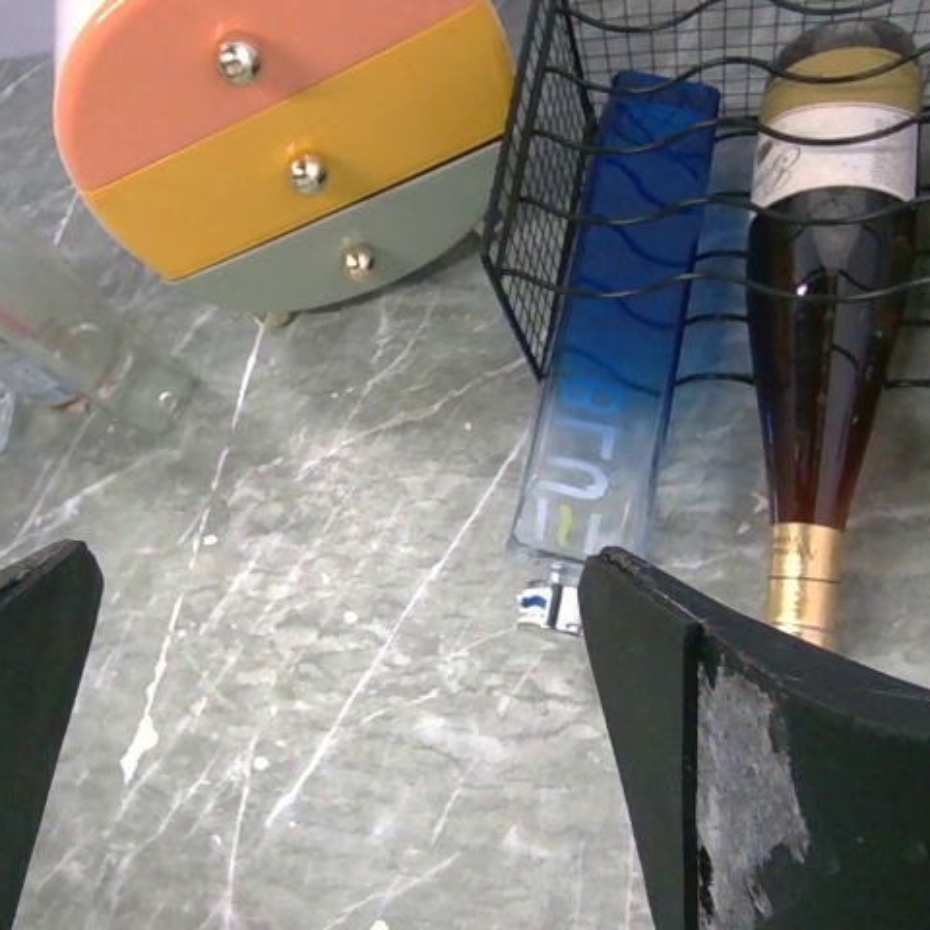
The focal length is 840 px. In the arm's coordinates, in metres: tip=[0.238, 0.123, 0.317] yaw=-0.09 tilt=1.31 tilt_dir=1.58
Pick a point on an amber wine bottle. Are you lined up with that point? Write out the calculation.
Amber wine bottle: at (818, 324)
Spot straight below the gripper: (576, 741)
Error right in the picture ≈ 0.136 m
Error up in the picture ≈ 0.173 m
Picture right, in the arm's axes = (cos(yaw), sin(yaw)) = (cos(-0.09), sin(-0.09)) = (0.996, -0.090)
Picture up, in the arm's axes = (-sin(yaw), cos(yaw)) = (0.090, 0.996)
Move = error right * picture right + error up * picture up = 0.136 * (0.996, -0.090) + 0.173 * (0.090, 0.996) = (0.151, 0.160) m
Goal = tip + move = (0.238, 0.123) + (0.151, 0.160) = (0.389, 0.283) m
Length of the move = sqrt(0.151^2 + 0.160^2) = 0.220 m
Lined up (within 0.02 m)? 0.220 >= 0.02, so no
